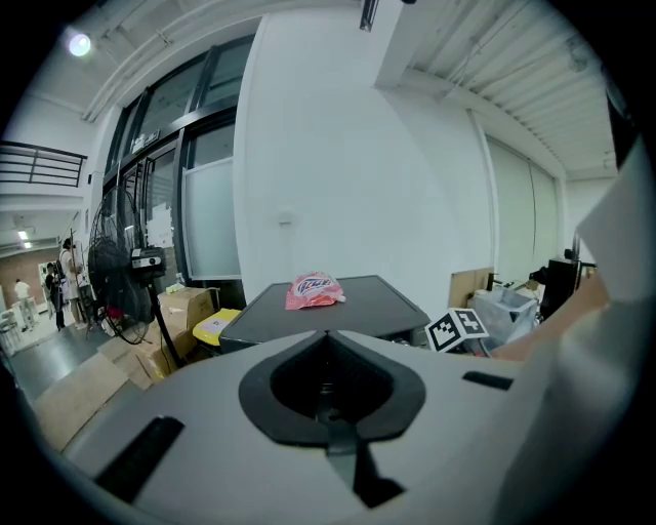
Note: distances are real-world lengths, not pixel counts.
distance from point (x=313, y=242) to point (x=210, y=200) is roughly 1260 millimeters
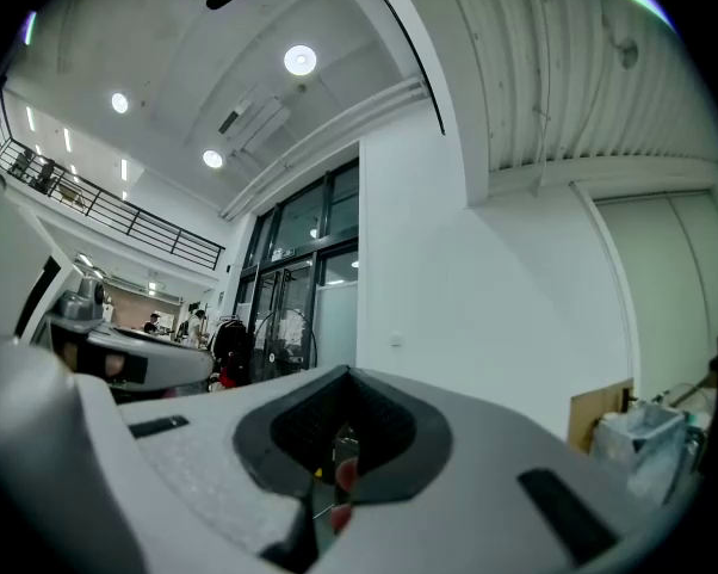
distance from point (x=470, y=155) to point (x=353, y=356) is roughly 2218 millimeters
